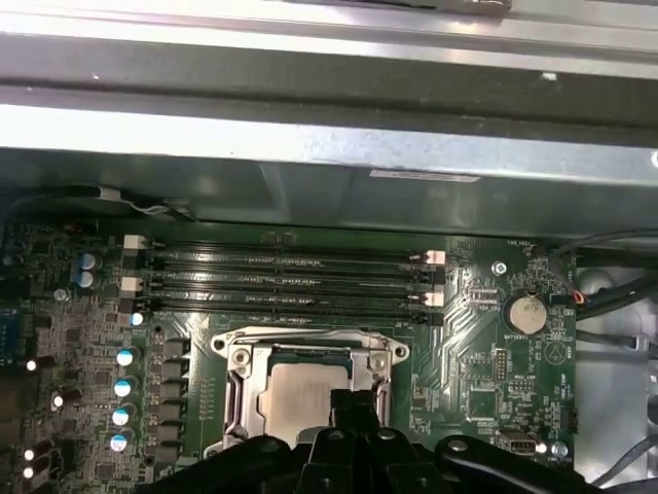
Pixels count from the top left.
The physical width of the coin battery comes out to 23 mm.
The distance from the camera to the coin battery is 212 mm.
